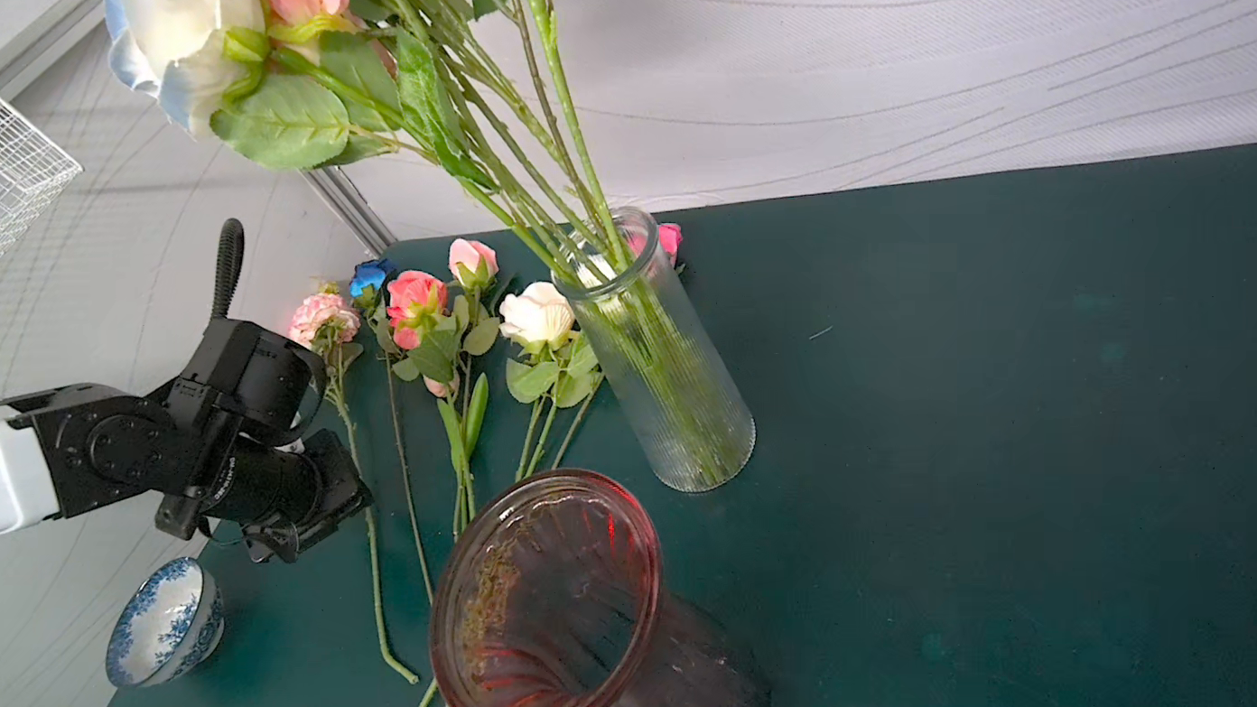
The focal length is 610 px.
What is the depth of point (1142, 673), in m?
0.312
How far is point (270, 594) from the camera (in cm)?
62.9
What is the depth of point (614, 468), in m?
0.527
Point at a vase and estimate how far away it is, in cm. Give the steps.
Location: (664, 367)
Edge pixels: (607, 379), (704, 328)
Span in the image = √((704 - 607)² + (379 - 328)²) = 110 px
Physical span ≈ 7.3 cm
Depth = focal length · physical span / span in the image = 610 · 7.3 / 110 = 40.5 cm
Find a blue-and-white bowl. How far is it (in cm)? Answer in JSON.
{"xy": [164, 638], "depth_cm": 62.2}
